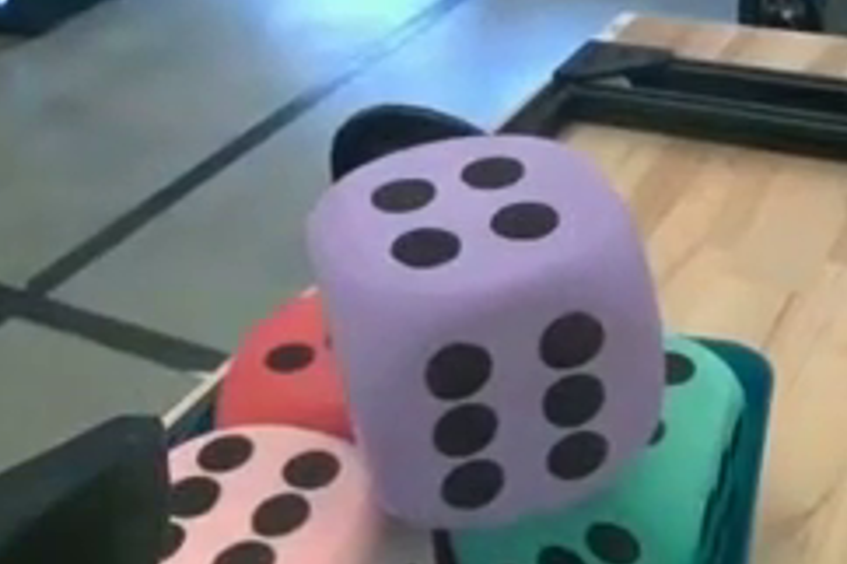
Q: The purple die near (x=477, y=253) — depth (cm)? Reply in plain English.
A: The distance from the camera to the purple die near (x=477, y=253) is 27.6 cm.
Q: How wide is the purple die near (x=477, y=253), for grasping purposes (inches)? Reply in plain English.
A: The purple die near (x=477, y=253) measures 3.1 in across.
